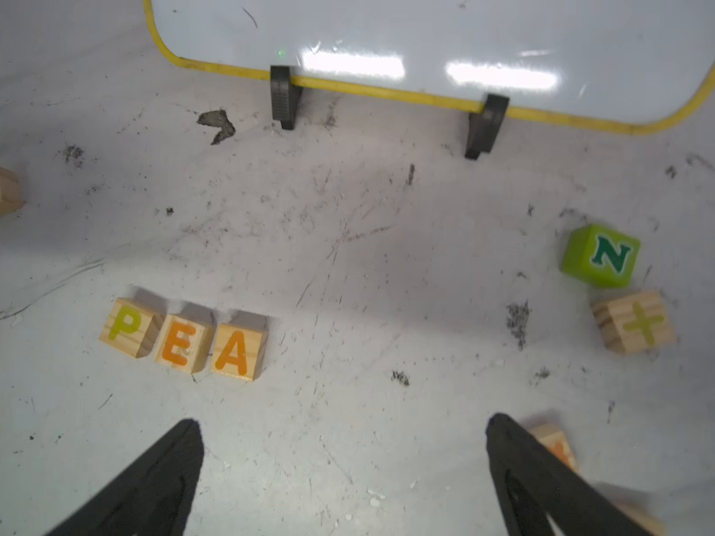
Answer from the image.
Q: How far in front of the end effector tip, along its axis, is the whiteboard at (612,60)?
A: ~5.3 in.
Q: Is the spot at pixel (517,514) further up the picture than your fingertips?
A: No.
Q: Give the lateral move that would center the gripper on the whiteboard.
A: 5.9 in right.
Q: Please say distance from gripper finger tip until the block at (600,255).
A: ~7.3 in.
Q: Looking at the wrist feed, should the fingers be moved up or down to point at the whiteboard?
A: Up.
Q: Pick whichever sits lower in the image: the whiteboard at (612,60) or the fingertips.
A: The fingertips.
